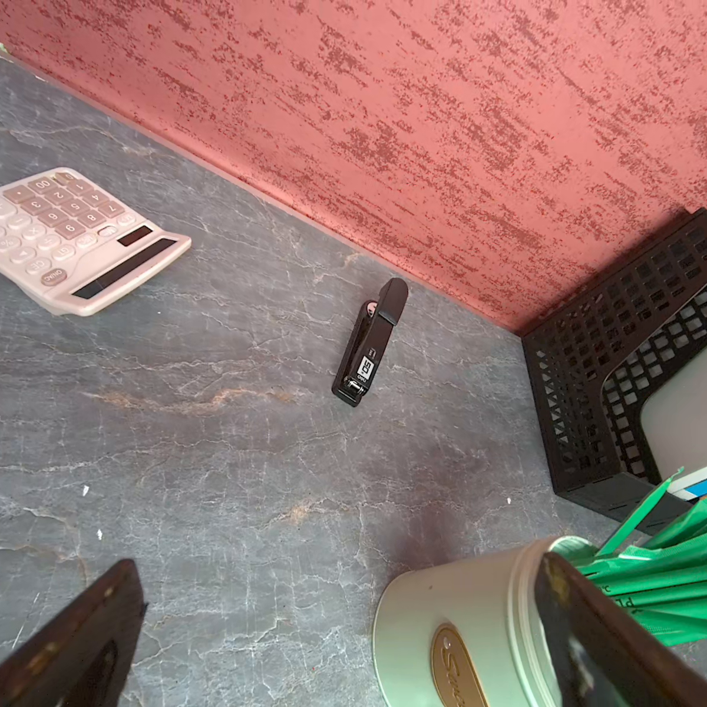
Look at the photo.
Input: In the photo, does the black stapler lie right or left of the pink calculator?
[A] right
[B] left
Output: A
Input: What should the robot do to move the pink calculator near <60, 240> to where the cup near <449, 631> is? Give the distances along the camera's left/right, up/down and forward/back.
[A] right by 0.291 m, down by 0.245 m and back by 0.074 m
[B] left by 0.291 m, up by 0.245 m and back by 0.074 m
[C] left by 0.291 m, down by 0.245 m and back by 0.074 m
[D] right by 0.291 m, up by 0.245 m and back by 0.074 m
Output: A
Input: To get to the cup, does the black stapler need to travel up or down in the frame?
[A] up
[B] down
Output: B
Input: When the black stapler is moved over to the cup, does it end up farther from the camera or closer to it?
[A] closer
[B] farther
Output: A
